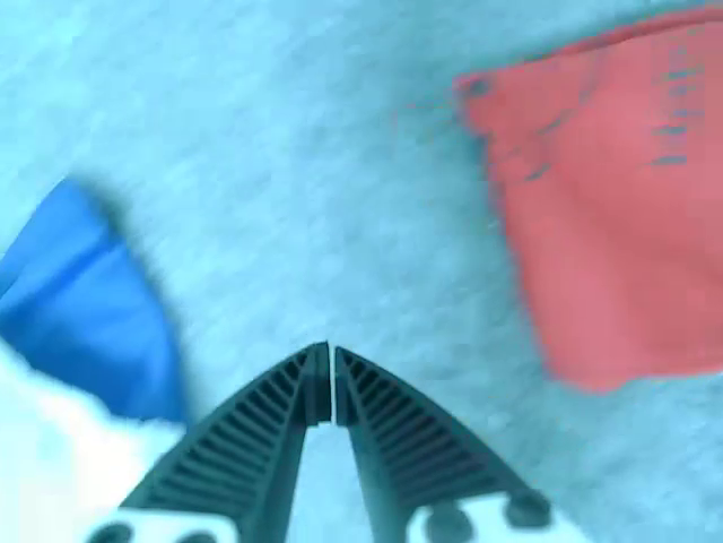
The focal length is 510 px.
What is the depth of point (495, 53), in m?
0.243
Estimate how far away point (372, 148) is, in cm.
25.1
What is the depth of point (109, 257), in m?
0.254
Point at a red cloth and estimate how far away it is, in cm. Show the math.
Pixel: (603, 130)
Opposite edges: (588, 40), (680, 375)
Span in the image = sqrt((680 - 588)^2 + (375 - 40)^2) = 347 px
True span: about 16.7 cm
Distance from the camera = focal length * true span / span in the image = 510 * 16.7 / 347 = 24.5 cm
